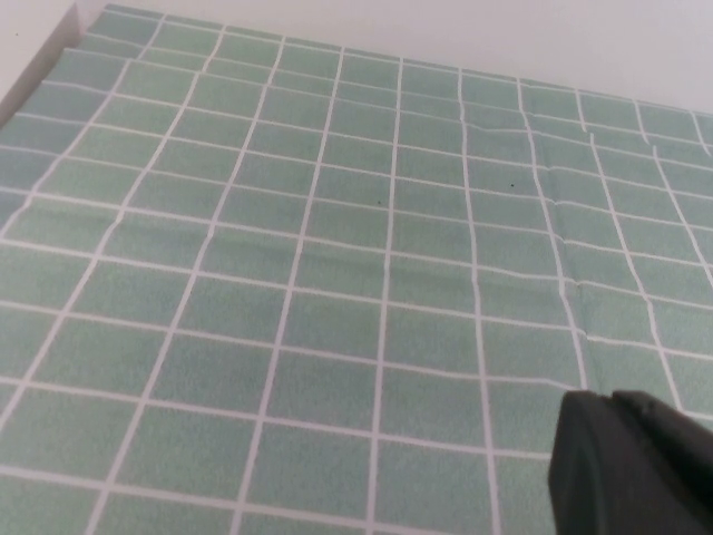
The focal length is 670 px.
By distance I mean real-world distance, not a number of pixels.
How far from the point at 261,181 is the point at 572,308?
215mm

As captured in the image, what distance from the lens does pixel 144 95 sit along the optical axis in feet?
1.710

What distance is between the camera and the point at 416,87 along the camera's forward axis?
579 mm

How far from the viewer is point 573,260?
43.4cm

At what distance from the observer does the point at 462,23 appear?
60.8 centimetres

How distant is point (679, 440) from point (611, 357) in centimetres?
29.5

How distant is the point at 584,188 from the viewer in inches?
19.56

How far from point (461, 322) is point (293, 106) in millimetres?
252

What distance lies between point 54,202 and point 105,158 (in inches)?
2.17

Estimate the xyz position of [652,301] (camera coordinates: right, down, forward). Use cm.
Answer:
(18.3, 1.5, 41.2)

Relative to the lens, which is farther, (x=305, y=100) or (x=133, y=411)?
(x=305, y=100)

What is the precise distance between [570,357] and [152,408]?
0.214 metres

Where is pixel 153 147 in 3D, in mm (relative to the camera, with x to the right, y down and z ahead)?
(-136, -89, 469)

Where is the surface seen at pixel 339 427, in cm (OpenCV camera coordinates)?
(-0.5, 6.9, 30.9)

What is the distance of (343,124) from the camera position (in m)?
0.522

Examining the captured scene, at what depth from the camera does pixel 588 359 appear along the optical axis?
36.7 centimetres

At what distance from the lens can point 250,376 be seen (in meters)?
0.329

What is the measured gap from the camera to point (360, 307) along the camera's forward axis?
371 mm

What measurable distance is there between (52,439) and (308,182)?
23.6cm

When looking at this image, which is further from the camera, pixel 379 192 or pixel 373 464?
pixel 379 192

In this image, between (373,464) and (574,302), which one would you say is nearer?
(373,464)
